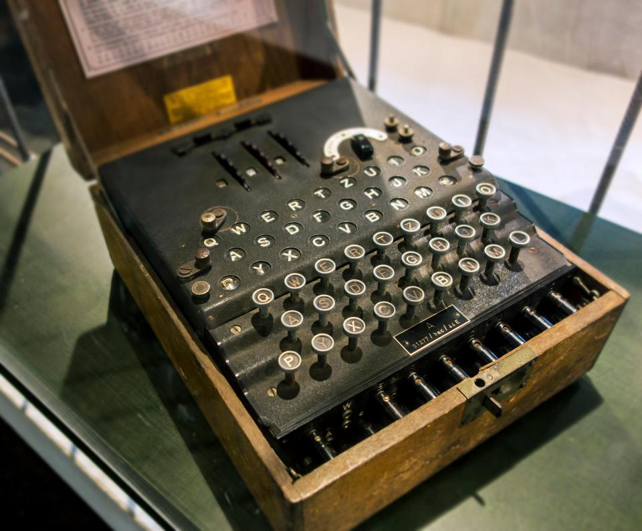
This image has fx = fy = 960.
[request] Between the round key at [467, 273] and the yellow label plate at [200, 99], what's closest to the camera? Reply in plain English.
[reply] Measured from the camera, the closer of the round key at [467, 273] and the yellow label plate at [200, 99] is the round key.
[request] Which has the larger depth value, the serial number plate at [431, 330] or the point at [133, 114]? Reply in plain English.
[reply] Given the serial number plate at [431, 330] and the point at [133, 114], the farther one from the lens is the point at [133, 114].
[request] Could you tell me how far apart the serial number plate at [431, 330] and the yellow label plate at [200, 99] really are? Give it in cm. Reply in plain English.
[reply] A straight line from the serial number plate at [431, 330] to the yellow label plate at [200, 99] would be 34 centimetres long.
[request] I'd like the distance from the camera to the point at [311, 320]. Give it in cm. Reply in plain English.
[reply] The distance between the lens and the point at [311, 320] is 62 centimetres.
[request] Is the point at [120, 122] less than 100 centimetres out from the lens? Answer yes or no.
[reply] yes
